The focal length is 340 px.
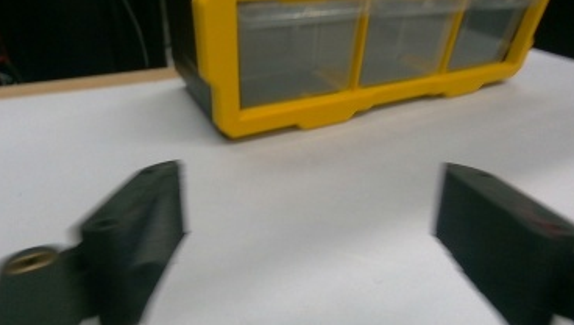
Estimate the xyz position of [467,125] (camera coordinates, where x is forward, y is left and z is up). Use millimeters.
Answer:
(335, -176, 36)

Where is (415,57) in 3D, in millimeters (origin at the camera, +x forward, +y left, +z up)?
(349, -131, 107)

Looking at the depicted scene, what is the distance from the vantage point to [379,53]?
325mm

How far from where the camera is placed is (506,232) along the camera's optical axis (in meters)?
0.073

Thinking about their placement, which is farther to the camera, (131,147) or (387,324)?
(131,147)

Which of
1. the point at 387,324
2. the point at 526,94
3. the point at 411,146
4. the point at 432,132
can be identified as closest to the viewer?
the point at 387,324

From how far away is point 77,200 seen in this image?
0.695ft

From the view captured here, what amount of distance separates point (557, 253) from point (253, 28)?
0.230 m

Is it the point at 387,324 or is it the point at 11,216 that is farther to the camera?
the point at 11,216

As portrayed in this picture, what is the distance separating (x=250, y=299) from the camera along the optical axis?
0.529ft

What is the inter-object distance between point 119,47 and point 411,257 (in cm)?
175.3

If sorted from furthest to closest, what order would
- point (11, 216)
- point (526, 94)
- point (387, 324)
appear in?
point (526, 94)
point (11, 216)
point (387, 324)

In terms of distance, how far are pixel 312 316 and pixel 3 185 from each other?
0.219 m

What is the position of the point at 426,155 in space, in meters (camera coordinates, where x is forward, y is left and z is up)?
(0.283, -0.115, 0.006)

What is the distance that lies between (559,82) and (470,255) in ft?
1.672

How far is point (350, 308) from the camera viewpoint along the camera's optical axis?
0.160 metres

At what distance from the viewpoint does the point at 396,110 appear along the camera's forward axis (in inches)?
14.10

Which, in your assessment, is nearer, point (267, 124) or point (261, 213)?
point (261, 213)

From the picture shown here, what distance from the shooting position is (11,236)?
0.183 m

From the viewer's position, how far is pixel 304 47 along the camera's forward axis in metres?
0.280

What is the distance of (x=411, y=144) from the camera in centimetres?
29.8

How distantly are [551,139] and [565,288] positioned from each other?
1.051ft

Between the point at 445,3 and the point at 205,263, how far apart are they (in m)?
0.311
